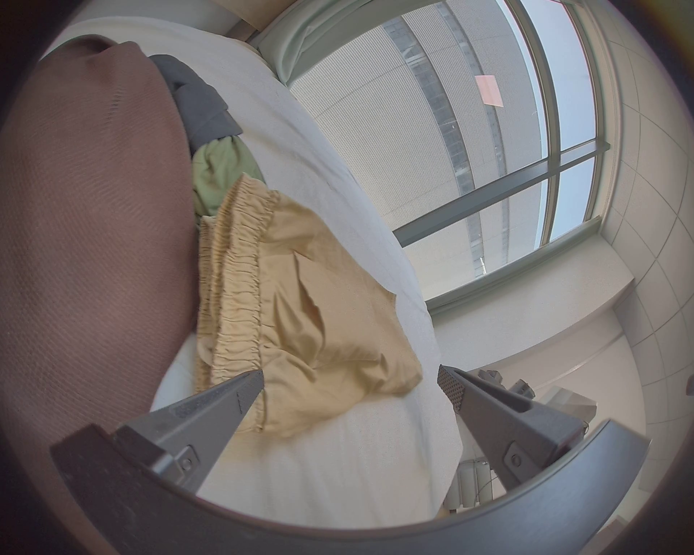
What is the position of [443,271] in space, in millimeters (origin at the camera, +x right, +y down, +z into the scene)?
(1045, -70, 1884)

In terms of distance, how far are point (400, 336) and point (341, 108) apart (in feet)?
3.716

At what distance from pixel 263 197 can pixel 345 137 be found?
3.660 ft

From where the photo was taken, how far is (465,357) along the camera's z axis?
1.629 meters

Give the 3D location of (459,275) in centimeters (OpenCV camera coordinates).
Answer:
(125.9, -3.2, 189.8)

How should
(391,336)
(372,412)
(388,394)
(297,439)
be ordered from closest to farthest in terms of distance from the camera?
(297,439), (372,412), (388,394), (391,336)

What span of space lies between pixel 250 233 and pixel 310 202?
24.1 centimetres

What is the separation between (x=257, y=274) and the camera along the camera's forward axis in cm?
12.0

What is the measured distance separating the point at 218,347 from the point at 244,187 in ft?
0.324

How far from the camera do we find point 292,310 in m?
0.130

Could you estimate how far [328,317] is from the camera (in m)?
0.154

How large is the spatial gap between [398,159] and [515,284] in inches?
69.48

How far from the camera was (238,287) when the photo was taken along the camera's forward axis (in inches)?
3.93

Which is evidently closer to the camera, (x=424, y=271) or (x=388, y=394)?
(x=388, y=394)

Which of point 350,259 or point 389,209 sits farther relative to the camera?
point 389,209

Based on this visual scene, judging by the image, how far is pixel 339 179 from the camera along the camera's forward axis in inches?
24.73

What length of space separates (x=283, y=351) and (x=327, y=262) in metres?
0.138

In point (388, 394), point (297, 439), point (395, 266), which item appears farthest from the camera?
point (395, 266)

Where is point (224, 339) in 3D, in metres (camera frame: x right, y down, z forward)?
(-0.062, 0.031, 0.082)

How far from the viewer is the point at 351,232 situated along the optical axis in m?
0.466

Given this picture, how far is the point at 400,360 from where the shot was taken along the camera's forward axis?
0.311 m

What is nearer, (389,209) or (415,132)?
(415,132)

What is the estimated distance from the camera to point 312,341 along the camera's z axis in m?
0.131
